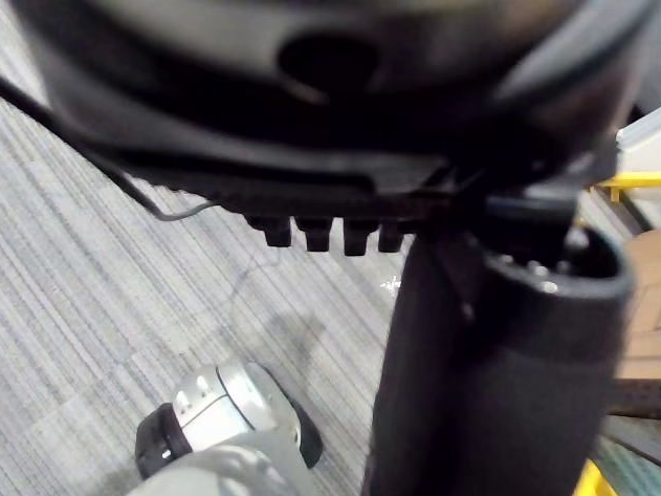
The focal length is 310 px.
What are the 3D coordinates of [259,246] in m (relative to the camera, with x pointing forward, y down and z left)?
(0.613, 0.001, 0.138)

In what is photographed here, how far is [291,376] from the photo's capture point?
0.560 m

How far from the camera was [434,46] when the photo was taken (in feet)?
0.138

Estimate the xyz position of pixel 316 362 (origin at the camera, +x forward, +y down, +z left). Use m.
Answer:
(0.581, 0.218, 0.026)

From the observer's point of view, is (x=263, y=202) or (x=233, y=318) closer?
(x=263, y=202)

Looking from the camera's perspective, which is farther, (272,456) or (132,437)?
(132,437)

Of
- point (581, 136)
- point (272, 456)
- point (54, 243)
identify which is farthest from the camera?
point (54, 243)

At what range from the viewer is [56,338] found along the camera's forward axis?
49.7 cm

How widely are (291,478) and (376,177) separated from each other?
0.213 m

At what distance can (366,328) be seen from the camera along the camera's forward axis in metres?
0.630

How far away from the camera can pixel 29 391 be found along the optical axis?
468 millimetres

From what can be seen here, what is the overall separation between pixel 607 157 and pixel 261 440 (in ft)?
0.806

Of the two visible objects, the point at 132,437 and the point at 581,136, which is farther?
the point at 132,437

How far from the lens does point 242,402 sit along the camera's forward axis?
0.876 feet

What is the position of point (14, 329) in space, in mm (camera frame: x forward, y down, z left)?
(485, 125, 483)

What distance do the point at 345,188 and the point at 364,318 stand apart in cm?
60.1

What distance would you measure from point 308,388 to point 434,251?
22.46 inches

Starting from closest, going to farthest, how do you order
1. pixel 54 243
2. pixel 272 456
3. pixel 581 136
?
pixel 581 136
pixel 272 456
pixel 54 243

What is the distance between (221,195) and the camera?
0.063 meters

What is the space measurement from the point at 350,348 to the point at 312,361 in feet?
0.260

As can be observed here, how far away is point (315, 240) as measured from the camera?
0.117 meters

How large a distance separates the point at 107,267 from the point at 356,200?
24.03 inches

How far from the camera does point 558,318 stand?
41 millimetres
